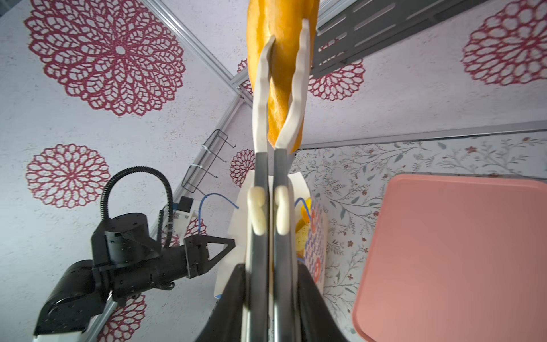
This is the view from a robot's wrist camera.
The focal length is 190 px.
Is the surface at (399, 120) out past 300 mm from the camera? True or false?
true
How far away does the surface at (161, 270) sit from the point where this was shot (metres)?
0.323 m
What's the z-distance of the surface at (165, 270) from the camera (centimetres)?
32.6 cm
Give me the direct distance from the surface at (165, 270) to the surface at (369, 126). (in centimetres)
68.7 cm
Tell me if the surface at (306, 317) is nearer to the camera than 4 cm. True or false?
false
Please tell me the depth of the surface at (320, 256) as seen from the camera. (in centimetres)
42.8 cm
